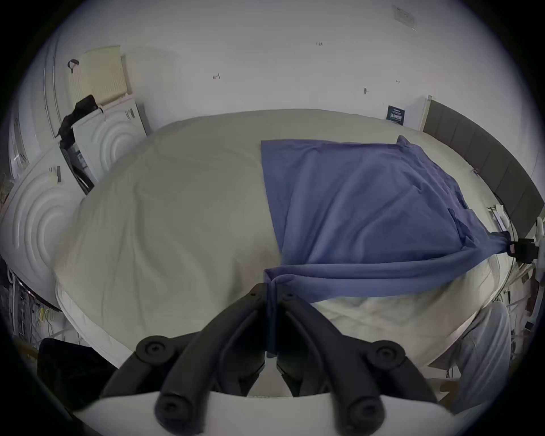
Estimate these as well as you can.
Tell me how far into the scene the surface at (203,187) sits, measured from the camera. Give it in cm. 29.6
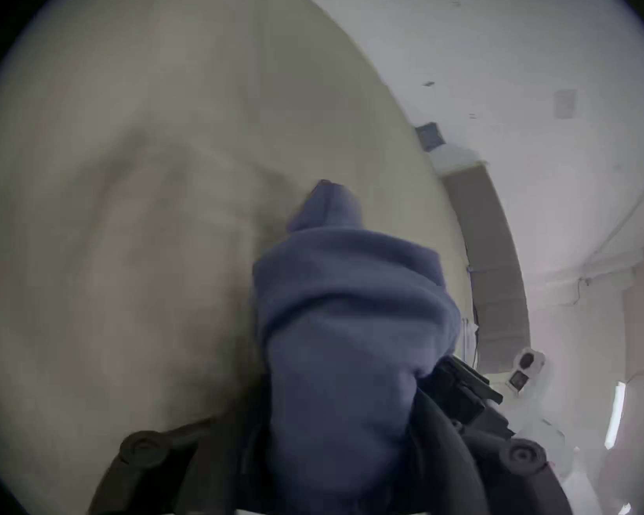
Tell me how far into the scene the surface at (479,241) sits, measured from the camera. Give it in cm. 90.6
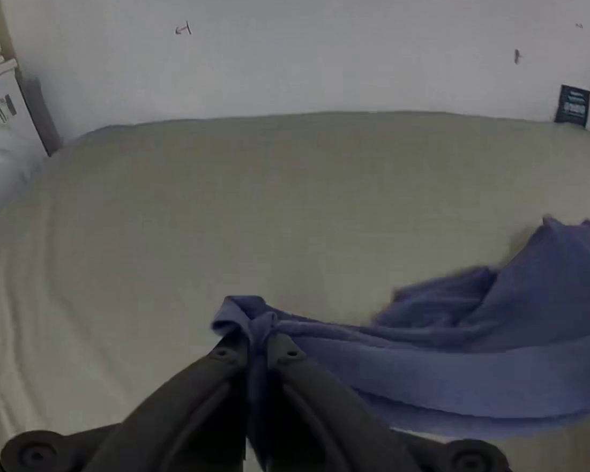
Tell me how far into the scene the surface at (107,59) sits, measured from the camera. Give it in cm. 69.3
